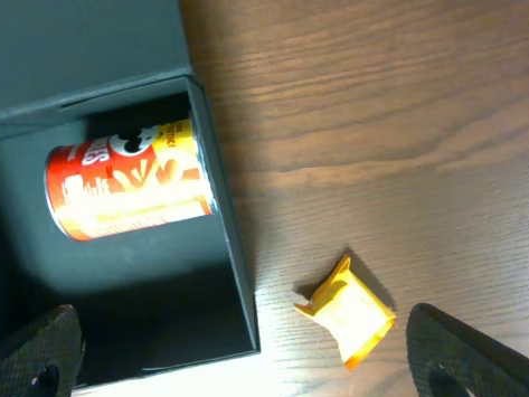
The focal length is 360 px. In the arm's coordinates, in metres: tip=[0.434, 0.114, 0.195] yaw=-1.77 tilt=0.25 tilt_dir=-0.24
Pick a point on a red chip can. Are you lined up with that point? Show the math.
Red chip can: pixel (125, 182)
Where the gripper would land: (237, 197)
Gap right in the picture ≈ -0.068 m
Gap up in the picture ≈ 0.021 m
Picture right, in the arm's axes = (cos(yaw), sin(yaw)) = (cos(-1.77), sin(-1.77)) = (-0.198, -0.980)
Picture up, in the arm's axes = (-sin(yaw), cos(yaw)) = (0.980, -0.198)
Move = gap right · picture right + gap up · picture up = -0.068 · (-0.198, -0.980) + 0.021 · (0.980, -0.198) = (0.034, 0.062) m
New position = tip + move = (0.434, 0.114) + (0.034, 0.062) = (0.468, 0.176) m
Distance to move = √(0.034² + 0.062²) = 0.071 m
Lined up (within 0.02 m)? 0.071 ≥ 0.02, so no
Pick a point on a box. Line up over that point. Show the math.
Box: pixel (21, 76)
Where the gripper would land: (237, 197)
Gap right in the picture ≈ -0.126 m
Gap up in the picture ≈ 0.083 m
Picture right, in the arm's axes = (cos(yaw), sin(yaw)) = (cos(-1.77), sin(-1.77)) = (-0.198, -0.980)
Picture up, in the arm's axes = (-sin(yaw), cos(yaw)) = (0.980, -0.198)
Move = gap right · picture right + gap up · picture up = -0.126 · (-0.198, -0.980) + 0.083 · (0.980, -0.198) = (0.106, 0.107) m
New position = tip + move = (0.434, 0.114) + (0.106, 0.107) = (0.540, 0.221) m
Distance to move = √(0.106² + 0.107²) = 0.151 m
Lined up to begin with (within 0.02 m)? 0.151 ≥ 0.02, so no
